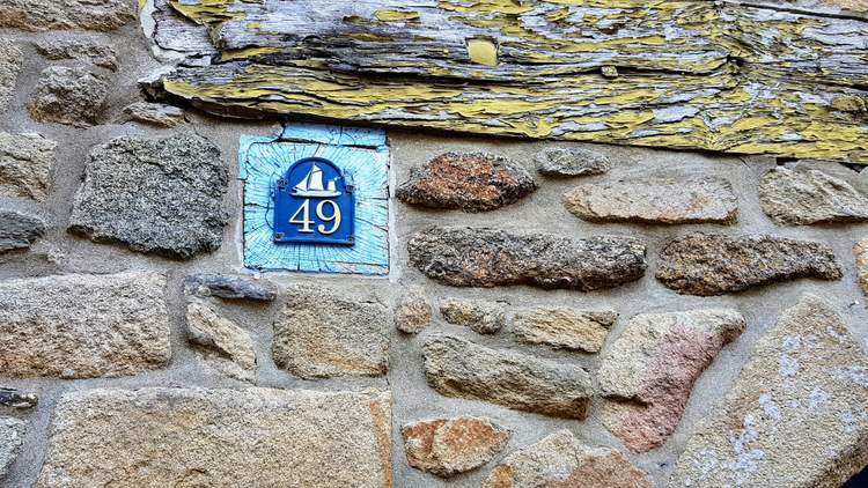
I'd like the real length of the elongated flat stone at (526,259), please. ~0.34 m
Does the gray granite stone at (154,196) have a width larger than 0.09 m? yep
Please report the distance between the lens and the gray granite stone at (154,196). ~1.93 m
How much distance lies between the elongated flat stone at (526,259) and the gray granite stone at (154,196), point to point? ~0.54 m
